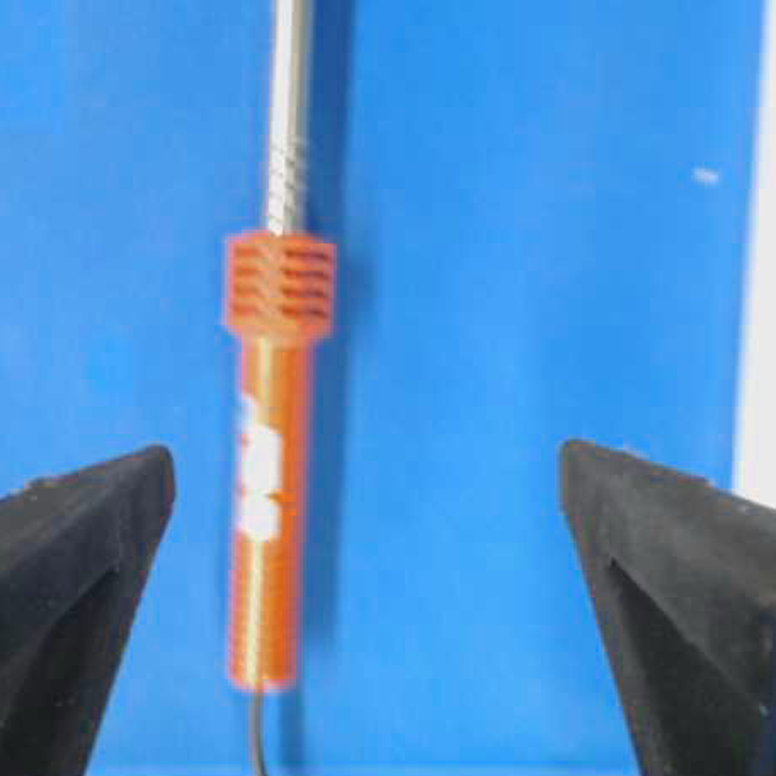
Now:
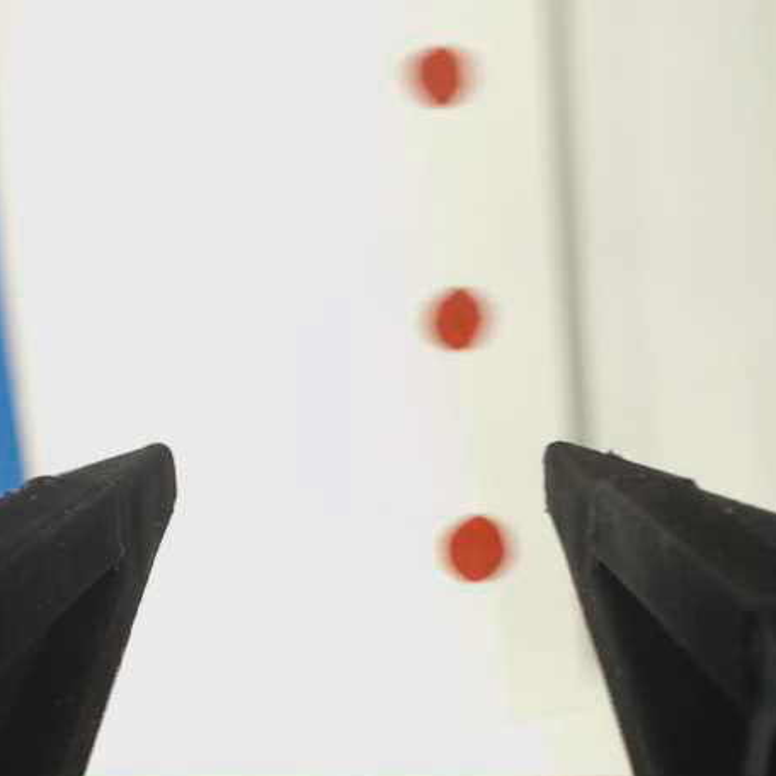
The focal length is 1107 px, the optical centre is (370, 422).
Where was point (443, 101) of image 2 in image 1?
out of view
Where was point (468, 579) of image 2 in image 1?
out of view
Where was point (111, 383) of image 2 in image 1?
out of view
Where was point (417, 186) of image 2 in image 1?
out of view
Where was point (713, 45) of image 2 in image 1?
out of view
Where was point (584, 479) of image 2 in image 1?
on the gripper
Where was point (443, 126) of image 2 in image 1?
out of view
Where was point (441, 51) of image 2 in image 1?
out of view
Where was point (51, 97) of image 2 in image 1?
out of view
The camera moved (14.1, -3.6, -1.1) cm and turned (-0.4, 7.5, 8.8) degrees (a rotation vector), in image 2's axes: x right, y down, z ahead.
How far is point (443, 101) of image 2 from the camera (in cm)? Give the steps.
In image 1: out of view, so can't triangulate
Depth ≈ 29.7 cm
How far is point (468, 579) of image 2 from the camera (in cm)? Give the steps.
In image 1: out of view, so can't triangulate
Depth ≈ 30.6 cm
